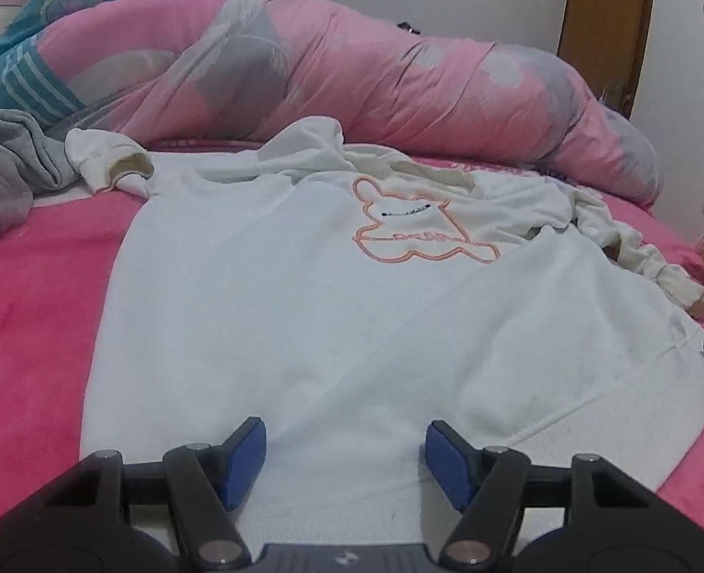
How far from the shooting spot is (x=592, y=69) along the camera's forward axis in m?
1.920

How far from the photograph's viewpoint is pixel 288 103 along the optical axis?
55.5 cm

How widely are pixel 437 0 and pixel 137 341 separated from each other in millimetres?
2709

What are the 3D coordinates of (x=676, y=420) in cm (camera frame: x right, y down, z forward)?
(18.5, 6.9, 17.6)

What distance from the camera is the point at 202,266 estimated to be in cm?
24.8

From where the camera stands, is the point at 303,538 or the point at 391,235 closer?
the point at 303,538

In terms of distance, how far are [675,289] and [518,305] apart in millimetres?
275

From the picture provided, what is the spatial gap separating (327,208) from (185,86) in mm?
316

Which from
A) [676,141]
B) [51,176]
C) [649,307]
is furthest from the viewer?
[676,141]

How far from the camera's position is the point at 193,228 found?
0.297 metres

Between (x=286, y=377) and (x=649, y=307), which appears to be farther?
(x=649, y=307)

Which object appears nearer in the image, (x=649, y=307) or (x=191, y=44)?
(x=649, y=307)

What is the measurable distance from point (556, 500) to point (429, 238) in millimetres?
284

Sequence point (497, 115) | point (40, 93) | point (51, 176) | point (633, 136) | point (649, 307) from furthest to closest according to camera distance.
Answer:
point (633, 136)
point (497, 115)
point (40, 93)
point (51, 176)
point (649, 307)

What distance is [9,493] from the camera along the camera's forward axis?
0.326ft

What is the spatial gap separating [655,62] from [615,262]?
1.948m

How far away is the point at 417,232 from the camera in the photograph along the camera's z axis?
0.360 meters

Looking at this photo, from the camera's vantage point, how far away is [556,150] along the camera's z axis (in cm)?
80.4

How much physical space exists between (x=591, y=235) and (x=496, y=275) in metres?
0.238

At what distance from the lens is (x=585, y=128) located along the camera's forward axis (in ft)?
2.605

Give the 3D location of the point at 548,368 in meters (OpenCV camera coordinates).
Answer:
(0.105, 0.041, 0.203)

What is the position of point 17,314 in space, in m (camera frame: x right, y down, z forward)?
(-0.193, 0.010, 0.186)

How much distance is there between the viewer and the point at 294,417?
154 millimetres
